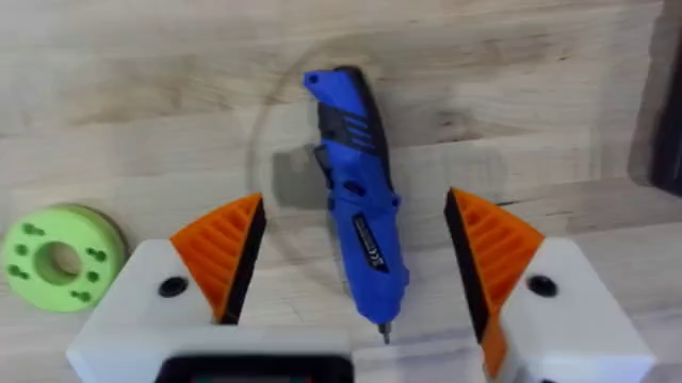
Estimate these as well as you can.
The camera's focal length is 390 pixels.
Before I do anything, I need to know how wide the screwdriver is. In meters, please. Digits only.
0.053

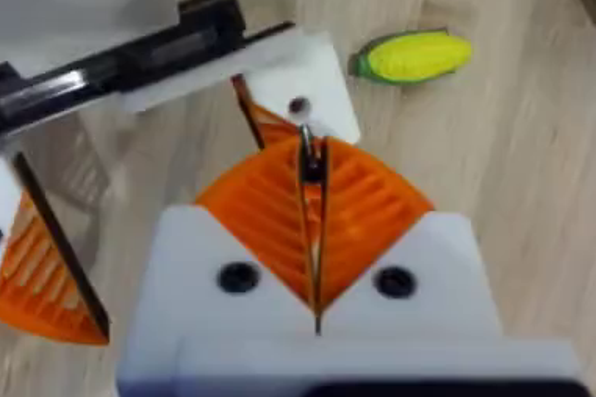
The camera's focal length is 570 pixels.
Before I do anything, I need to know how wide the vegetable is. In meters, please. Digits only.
0.039

